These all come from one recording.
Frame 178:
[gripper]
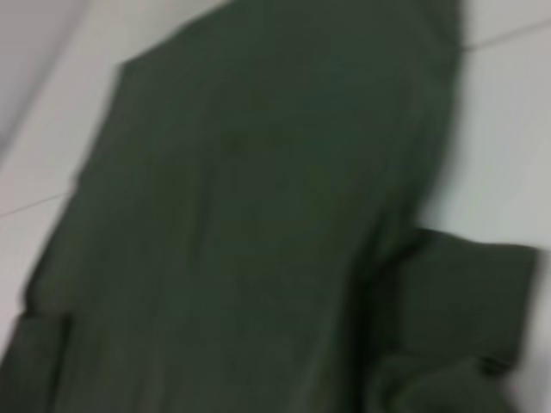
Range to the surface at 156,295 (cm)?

46.7

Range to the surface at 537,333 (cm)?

26.8

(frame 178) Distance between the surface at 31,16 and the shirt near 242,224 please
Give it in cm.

84.6

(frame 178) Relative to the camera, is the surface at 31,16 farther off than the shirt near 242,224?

Yes

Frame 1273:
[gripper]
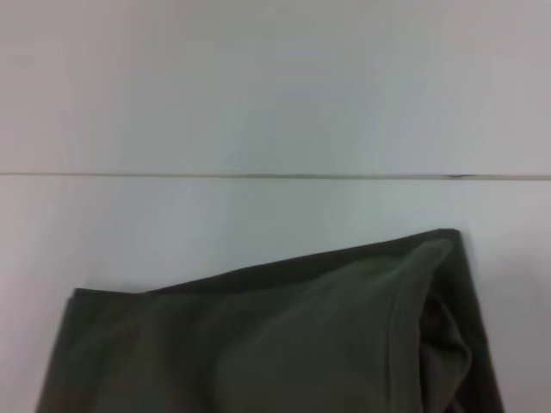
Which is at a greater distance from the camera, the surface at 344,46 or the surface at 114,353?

surface at 344,46

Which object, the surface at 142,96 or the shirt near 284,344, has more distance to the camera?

surface at 142,96

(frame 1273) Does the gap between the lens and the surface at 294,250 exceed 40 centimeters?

No

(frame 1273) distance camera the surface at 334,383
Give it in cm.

28.3

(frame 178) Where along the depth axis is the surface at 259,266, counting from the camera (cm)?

40.5

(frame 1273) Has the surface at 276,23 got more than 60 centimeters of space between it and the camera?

No

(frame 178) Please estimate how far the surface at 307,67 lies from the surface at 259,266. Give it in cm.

21.4

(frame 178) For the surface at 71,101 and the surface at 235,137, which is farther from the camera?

surface at 71,101

